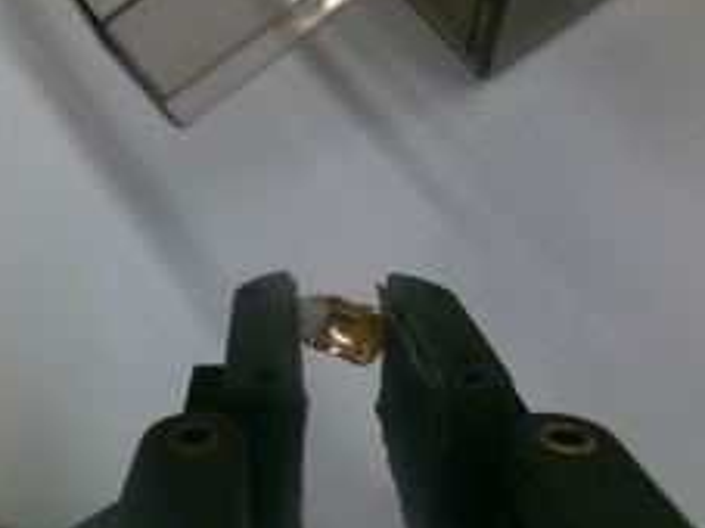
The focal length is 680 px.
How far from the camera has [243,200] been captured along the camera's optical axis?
0.633ft

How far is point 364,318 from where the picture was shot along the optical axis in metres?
0.100

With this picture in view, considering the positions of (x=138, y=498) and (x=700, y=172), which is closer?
(x=138, y=498)

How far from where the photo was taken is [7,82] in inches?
8.23

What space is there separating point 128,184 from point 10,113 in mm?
50

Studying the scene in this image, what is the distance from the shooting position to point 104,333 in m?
0.185

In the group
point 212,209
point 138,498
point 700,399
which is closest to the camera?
point 138,498

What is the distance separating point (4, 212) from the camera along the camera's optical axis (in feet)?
0.647

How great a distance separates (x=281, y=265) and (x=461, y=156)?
0.058 meters

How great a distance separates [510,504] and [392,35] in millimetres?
159

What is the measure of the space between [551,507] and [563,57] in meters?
0.161

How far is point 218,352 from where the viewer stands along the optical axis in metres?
0.182

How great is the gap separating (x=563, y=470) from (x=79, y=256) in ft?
0.531

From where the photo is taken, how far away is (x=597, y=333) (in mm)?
177

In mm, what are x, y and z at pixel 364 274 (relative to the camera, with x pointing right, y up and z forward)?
(3, -3, 185)

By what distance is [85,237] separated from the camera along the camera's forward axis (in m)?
0.193

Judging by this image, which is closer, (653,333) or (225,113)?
(653,333)

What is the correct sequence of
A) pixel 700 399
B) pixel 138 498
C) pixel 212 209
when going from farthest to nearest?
pixel 212 209, pixel 700 399, pixel 138 498

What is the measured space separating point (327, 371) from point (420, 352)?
0.317 ft

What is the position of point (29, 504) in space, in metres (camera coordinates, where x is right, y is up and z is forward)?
(-0.089, -0.066, 0.174)

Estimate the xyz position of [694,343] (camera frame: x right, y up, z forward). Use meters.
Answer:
(0.083, -0.020, 0.175)

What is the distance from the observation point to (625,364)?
0.574 feet

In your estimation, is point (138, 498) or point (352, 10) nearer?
point (138, 498)
